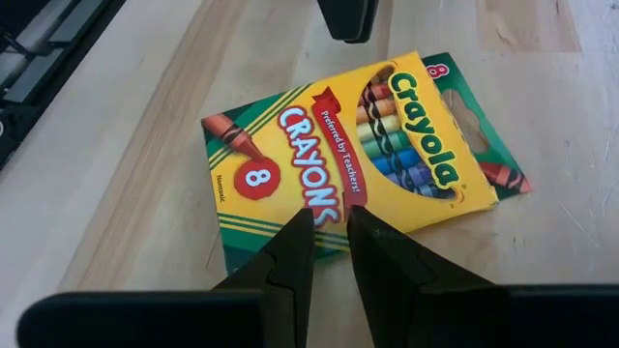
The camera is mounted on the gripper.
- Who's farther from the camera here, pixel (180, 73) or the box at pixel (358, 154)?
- Pixel (180, 73), I'd say.
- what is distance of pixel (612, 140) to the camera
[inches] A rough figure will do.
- Pixel (612, 140) sits about 4 in away.
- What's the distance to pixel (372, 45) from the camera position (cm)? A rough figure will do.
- Depth: 14 cm.
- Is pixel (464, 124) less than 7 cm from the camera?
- no
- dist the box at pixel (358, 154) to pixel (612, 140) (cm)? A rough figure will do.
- approx 9 cm
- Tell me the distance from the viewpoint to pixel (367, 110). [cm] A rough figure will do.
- Depth: 11 cm.
